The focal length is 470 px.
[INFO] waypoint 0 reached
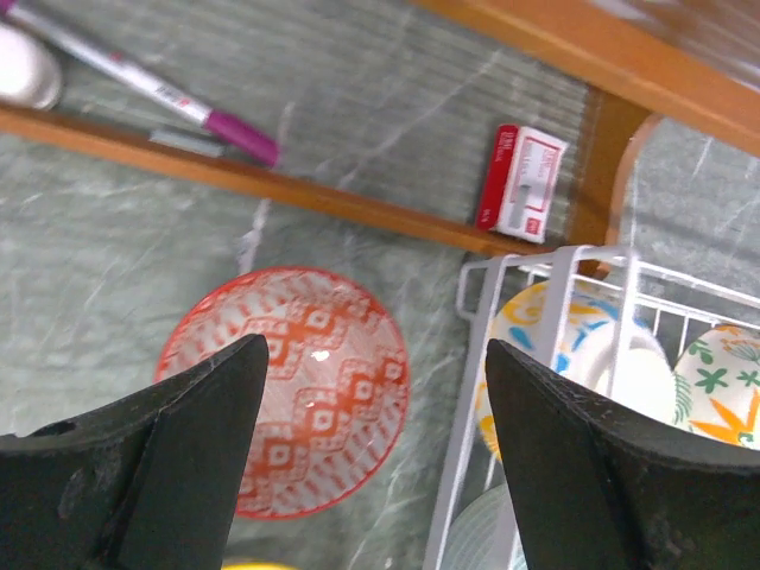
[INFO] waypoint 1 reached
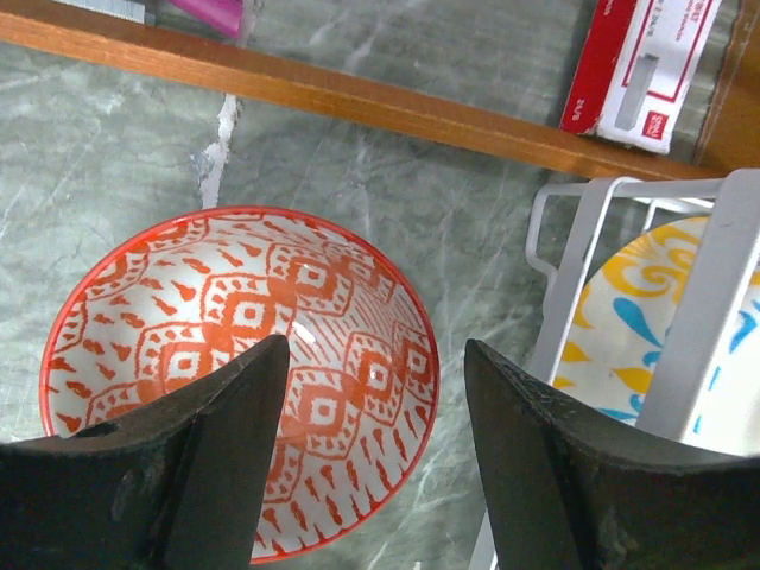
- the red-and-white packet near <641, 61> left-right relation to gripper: right
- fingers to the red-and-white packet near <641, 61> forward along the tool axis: 0.101 m
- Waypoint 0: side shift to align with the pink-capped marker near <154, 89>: left: 0.117 m
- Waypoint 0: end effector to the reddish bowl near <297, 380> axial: 0.047 m
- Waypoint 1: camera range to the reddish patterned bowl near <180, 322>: 0.170 m
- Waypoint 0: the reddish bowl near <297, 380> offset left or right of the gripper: left: 0.048 m
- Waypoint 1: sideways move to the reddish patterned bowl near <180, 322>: left: 0.075 m
